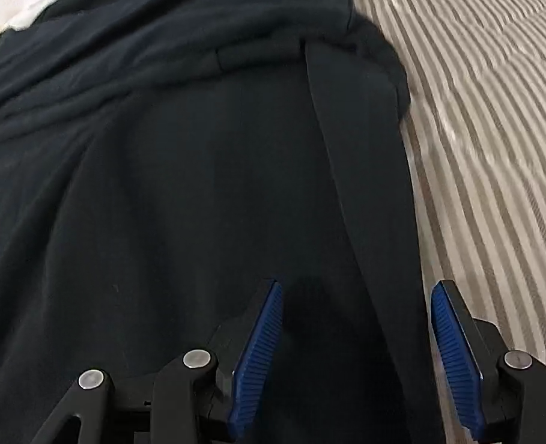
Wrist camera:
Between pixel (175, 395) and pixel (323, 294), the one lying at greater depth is pixel (323, 294).
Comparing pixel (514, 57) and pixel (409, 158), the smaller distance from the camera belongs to pixel (409, 158).
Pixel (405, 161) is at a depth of 6.0 inches.
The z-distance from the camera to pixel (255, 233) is 6.1 inches.
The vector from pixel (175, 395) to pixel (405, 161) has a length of 5.1 inches.
